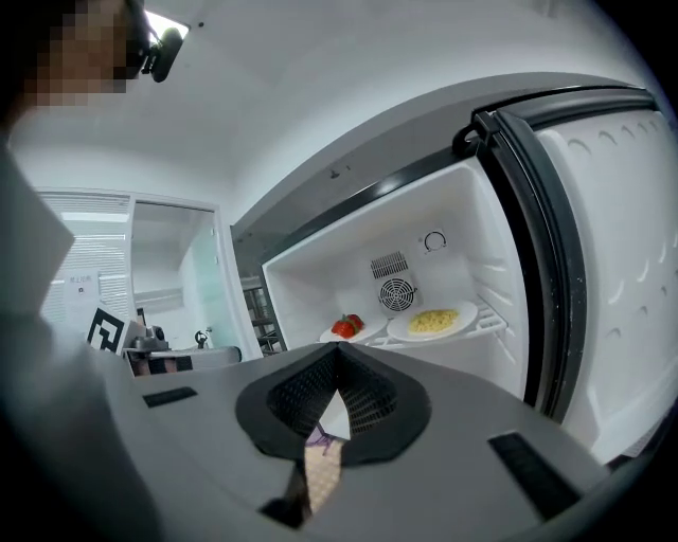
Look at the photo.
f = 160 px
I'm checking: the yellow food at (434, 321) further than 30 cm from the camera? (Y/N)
N
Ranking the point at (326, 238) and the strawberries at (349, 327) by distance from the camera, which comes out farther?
The strawberries at (349, 327)
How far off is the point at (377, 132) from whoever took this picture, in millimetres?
972 mm
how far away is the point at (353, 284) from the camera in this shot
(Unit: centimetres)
41.5 cm
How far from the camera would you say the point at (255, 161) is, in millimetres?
1319 mm
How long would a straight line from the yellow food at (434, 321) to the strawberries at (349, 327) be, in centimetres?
15.3 cm
